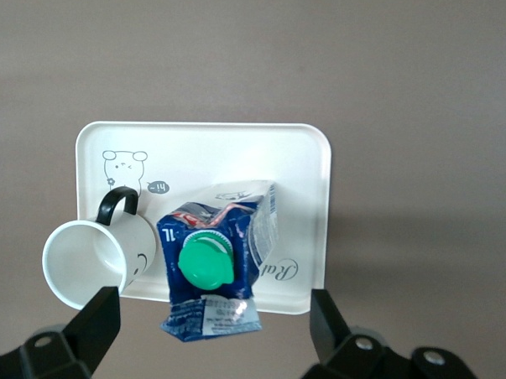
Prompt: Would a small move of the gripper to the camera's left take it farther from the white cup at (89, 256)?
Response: no

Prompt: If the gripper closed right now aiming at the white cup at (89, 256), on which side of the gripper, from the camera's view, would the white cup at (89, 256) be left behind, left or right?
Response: left

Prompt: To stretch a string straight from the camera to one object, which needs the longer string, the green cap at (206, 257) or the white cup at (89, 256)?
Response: the white cup

